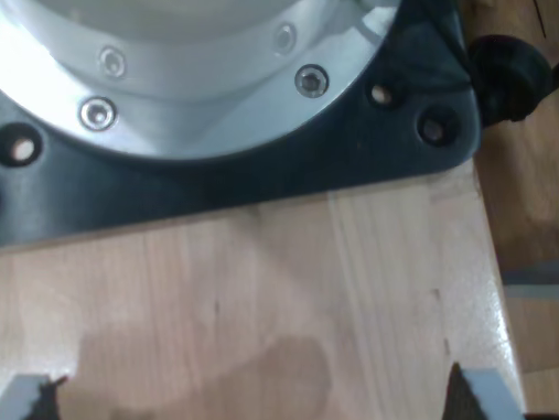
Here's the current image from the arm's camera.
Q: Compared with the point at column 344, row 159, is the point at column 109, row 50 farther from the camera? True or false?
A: false
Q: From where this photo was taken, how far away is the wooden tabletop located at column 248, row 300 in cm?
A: 18.1cm
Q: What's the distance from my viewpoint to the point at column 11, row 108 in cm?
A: 16.4cm
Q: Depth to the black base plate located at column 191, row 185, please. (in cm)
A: 16.2cm
